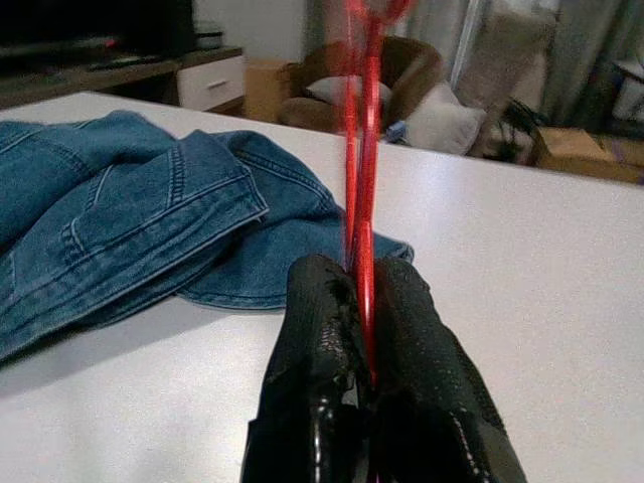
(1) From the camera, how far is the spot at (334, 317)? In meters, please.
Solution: ~0.067m.
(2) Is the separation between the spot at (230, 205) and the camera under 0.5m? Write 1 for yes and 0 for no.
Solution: 1
